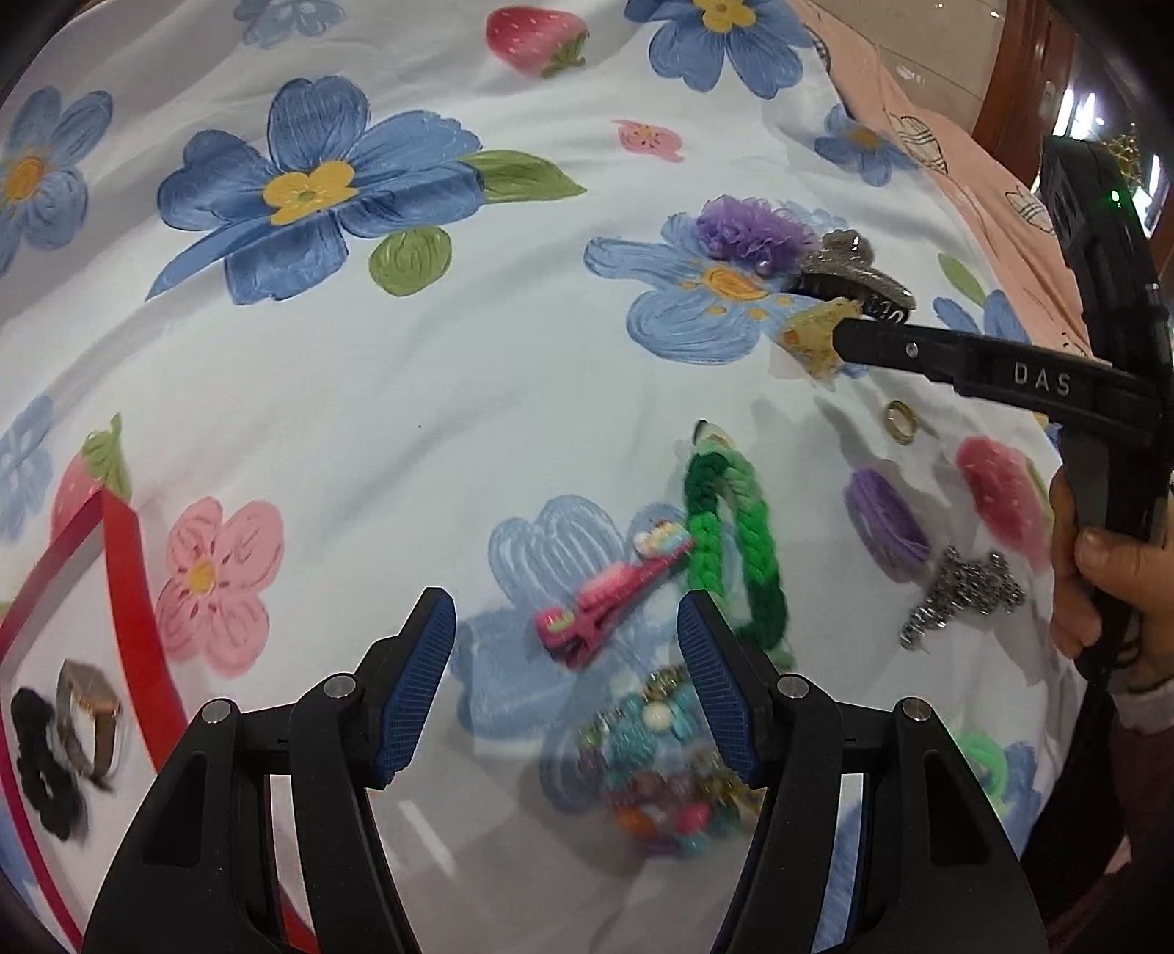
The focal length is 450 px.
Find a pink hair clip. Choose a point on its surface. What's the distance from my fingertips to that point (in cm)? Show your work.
Where the fingertips would meet: at (565, 600), depth ≈ 13.1 cm
Pink hair clip: at (577, 634), depth ≈ 13.1 cm
Forward = object depth - fingertip depth = 13.1 - 13.1 = 0.0 cm
Right of the fingertips ≈ 0.4 cm
Down from the fingertips ≈ 1.1 cm
Total distance = √(forward² + right² + down²) = √(0.0² + 0.4² + 1.1²) = 1.2 cm
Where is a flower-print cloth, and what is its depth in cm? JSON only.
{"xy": [483, 432], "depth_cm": 16.9}
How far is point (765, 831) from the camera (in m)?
0.044
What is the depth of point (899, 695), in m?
0.122
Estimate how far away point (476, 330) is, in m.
0.195
